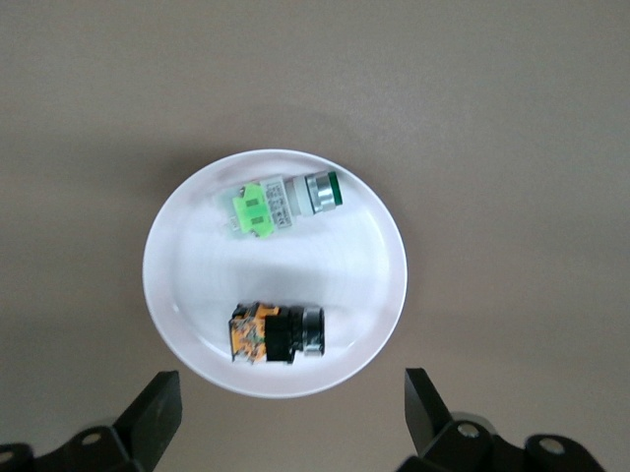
Query: Should a planner that only sees the left half of the picture be able to grasp the plate at x=187, y=280?
a. yes
b. no
Result: a
Query: Suppose a robot must pull the plate at x=187, y=280, not push it, so it lines up with the image centre. Which side of the plate at x=187, y=280 should the gripper hold, left or right?
a. left
b. right
Result: b
